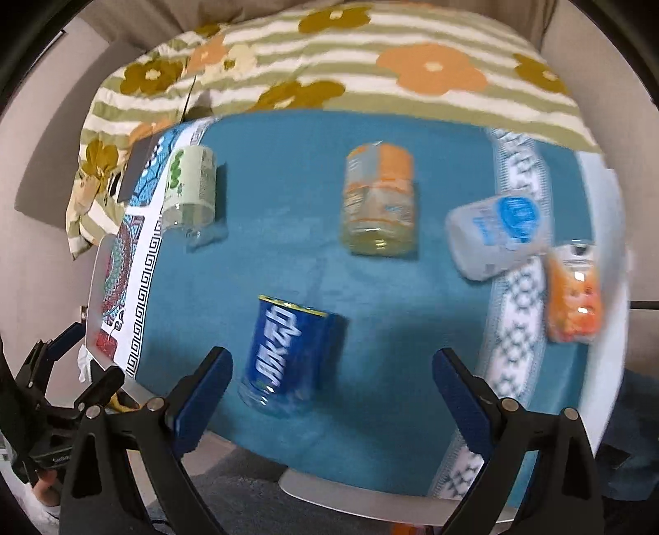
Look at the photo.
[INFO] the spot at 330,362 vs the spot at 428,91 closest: spot at 330,362
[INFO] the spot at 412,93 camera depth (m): 0.437
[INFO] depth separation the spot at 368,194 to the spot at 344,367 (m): 0.043
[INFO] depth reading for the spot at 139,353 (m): 0.267
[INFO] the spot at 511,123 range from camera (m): 0.364
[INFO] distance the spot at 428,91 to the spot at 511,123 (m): 0.204
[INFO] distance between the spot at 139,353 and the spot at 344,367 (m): 0.283
